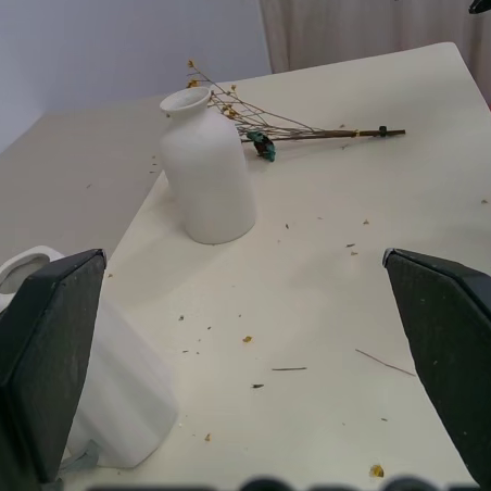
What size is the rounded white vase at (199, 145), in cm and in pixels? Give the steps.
Physical size ≈ 14.8 cm
Endpoints: (184, 90), (226, 241)
Size in pixels = sqrt((226 - 184)^2 + (241 - 90)^2) = 157 px
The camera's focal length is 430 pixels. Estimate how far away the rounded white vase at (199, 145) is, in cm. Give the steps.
Depth = focal length * physical size / size in pixels = 430 * 14.8 / 157 = 40.5 cm
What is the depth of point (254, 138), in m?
0.531
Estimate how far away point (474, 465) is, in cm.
7.2
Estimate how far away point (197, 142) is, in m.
0.373
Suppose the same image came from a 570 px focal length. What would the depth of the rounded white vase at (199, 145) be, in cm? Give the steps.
Depth = focal length * physical size / size in pixels = 570 * 14.8 / 157 = 53.7 cm
